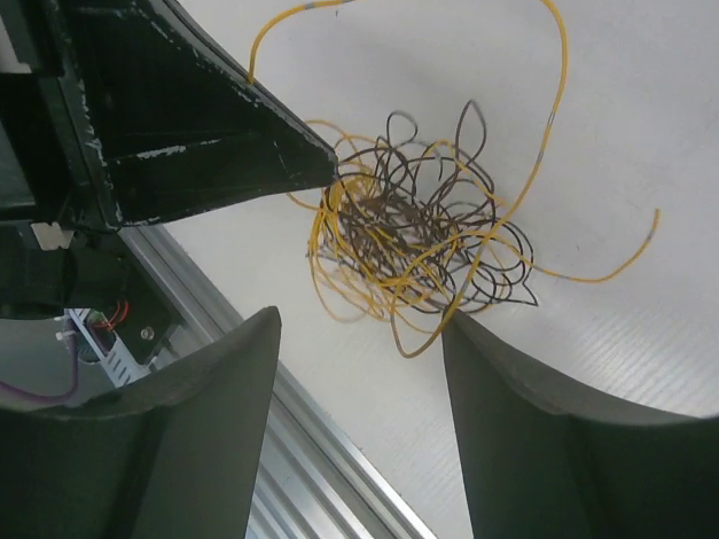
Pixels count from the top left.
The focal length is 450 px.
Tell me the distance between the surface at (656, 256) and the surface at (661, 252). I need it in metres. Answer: 0.003 metres
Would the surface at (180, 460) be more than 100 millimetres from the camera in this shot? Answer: No.
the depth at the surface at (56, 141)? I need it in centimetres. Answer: Estimated at 11.5 centimetres.
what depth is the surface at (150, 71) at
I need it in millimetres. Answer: Looks like 121 millimetres.
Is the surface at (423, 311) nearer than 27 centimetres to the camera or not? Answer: No.
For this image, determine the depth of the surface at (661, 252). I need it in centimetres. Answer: It's 29.4 centimetres away.
